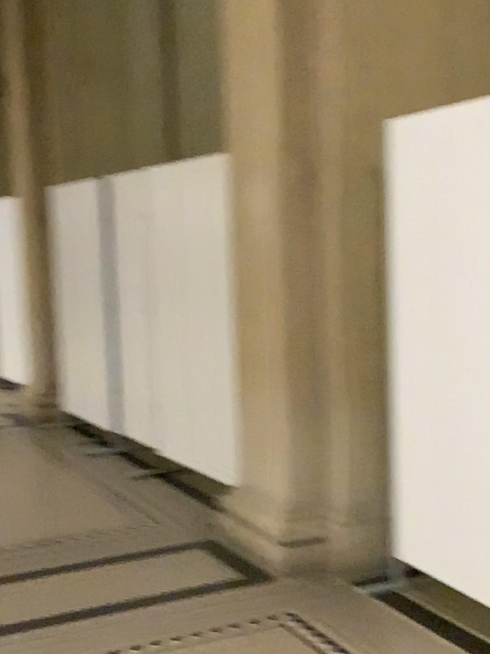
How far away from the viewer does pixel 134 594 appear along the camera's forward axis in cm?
413

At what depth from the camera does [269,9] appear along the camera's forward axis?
428cm

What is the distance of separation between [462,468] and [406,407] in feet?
1.35

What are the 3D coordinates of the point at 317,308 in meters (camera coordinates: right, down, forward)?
(0.32, -0.08, 4.35)

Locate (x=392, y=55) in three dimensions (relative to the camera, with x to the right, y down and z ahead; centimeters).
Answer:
(63, -117, 433)

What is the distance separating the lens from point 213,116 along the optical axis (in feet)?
16.1

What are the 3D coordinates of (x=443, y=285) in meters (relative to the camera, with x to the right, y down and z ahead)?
(0.73, -0.15, 3.64)

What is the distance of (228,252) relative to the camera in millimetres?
4602

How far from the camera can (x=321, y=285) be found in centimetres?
432

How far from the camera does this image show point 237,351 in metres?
4.57

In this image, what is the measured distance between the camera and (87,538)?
16.0 feet

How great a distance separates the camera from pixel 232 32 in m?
4.44

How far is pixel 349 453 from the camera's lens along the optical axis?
170 inches
